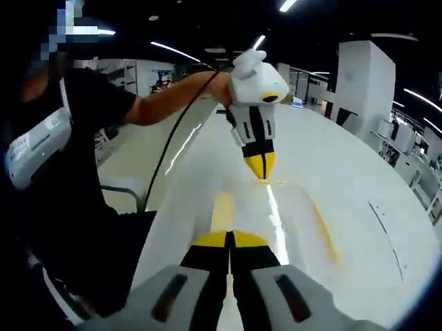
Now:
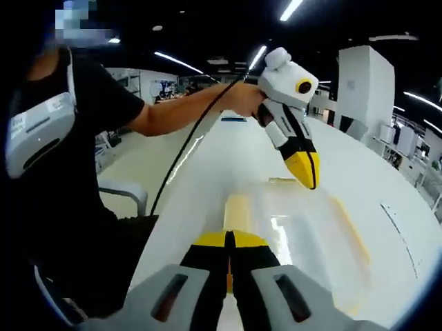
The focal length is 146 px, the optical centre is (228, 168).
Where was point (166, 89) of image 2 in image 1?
[162, 79]
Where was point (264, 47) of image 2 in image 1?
[263, 36]
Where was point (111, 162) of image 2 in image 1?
[109, 155]
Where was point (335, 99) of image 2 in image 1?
[333, 91]
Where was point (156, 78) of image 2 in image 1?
[153, 68]
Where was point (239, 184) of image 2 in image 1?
[227, 184]
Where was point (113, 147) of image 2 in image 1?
[110, 139]
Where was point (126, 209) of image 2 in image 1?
[126, 203]
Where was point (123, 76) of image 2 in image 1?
[118, 67]
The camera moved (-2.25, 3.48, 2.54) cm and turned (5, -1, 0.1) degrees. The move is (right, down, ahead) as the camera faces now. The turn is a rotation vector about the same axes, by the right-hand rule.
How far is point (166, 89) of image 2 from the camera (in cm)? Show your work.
In image 1: (162, 79)
Lens distortion: too large to triangulate
Estimated depth: about 531.7 cm
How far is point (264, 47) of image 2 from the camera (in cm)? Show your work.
In image 1: (263, 36)
Lens distortion: too large to triangulate
Estimated depth: about 346.1 cm
